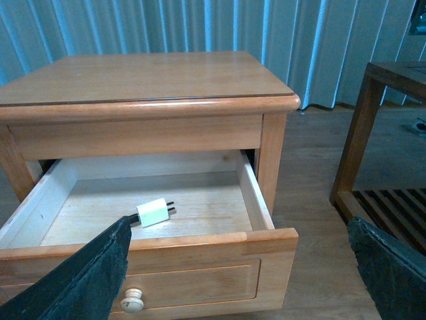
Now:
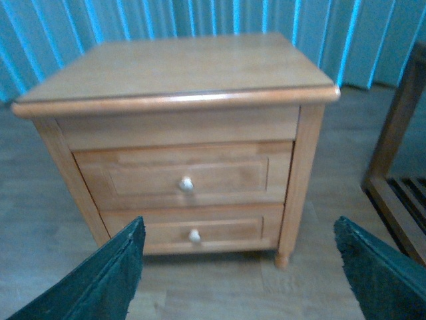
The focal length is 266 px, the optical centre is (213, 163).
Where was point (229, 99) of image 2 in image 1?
[191, 105]
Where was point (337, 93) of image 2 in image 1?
[298, 102]
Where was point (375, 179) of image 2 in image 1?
[342, 193]
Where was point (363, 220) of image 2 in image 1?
[332, 232]
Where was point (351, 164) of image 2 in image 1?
[319, 179]
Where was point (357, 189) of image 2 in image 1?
[326, 203]
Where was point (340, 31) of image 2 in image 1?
[305, 56]
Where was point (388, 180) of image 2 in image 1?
[354, 193]
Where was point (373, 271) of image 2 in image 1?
on the gripper
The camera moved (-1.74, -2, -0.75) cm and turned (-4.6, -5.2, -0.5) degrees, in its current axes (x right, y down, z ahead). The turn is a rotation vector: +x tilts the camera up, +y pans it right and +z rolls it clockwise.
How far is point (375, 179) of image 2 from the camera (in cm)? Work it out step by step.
In image 1: (342, 193)
Lens distortion: small
Corrected for the turn = (342, 193) rotated by (4.6, 5.2, 0.5) degrees = (372, 174)
Disparity in y = 174 - 179 = -5 px, too small to triangulate
Estimated depth: about 88.3 cm
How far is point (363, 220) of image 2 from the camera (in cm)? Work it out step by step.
In image 1: (332, 232)
Lens distortion: small
Corrected for the turn = (332, 232) rotated by (4.6, 5.2, 0.5) degrees = (359, 213)
Disparity in y = 213 - 220 = -7 px, too small to triangulate
Estimated depth: about 81.4 cm
